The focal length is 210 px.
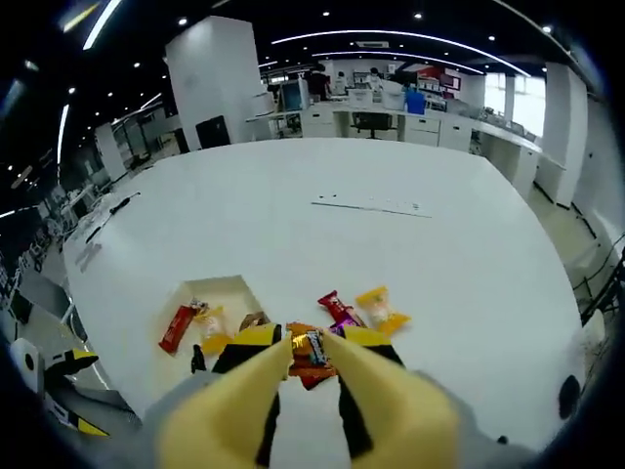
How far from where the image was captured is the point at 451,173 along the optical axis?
0.553 metres

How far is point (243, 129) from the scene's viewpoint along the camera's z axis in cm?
253.0

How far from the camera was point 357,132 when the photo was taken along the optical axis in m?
2.865

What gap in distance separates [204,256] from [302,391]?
0.314m

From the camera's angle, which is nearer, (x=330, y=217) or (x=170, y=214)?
(x=330, y=217)

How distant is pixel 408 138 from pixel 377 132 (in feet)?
3.815

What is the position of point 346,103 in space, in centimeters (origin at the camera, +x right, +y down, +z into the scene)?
(47.2, -164.8, 207.3)

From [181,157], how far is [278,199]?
3.709ft

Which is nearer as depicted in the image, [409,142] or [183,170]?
[183,170]

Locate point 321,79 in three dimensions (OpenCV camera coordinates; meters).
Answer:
(0.292, -3.228, 3.243)

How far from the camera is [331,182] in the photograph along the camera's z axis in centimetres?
55.0

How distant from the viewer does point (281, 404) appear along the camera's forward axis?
0.182 metres

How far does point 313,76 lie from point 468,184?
13.197 ft

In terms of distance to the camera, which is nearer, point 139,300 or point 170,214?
point 139,300

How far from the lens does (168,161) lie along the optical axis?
1178 millimetres

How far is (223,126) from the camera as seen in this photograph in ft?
7.349

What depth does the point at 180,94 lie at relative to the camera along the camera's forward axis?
204.9cm

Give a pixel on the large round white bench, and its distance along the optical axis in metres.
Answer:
(391,244), 0.353 metres

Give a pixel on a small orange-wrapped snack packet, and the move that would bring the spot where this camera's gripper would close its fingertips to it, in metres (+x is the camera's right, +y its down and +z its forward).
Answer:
(309, 350), offset (-0.010, 0.007, -0.026)
